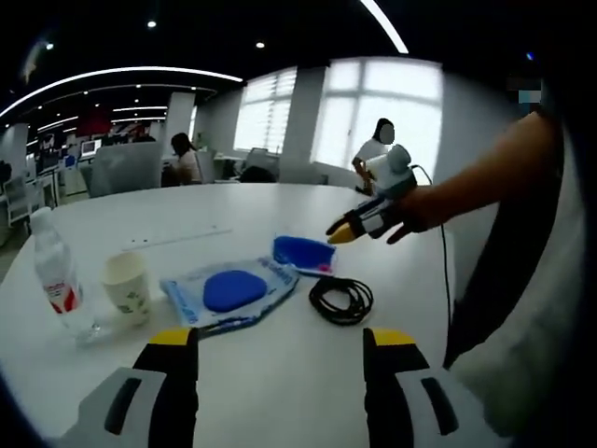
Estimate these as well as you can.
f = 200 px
**How far away from the viewer does the blue-disc packet @ [233, 291] sit?
Options: 0.49 m | 0.82 m | 0.17 m | 0.29 m**
0.29 m

**Distance of the white table @ [280, 210] from camera < 0.3 m?
Options: No | Yes**
No

**How far back from the lens is the point at [204, 357]?
Options: 0.30 m | 0.19 m**
0.19 m

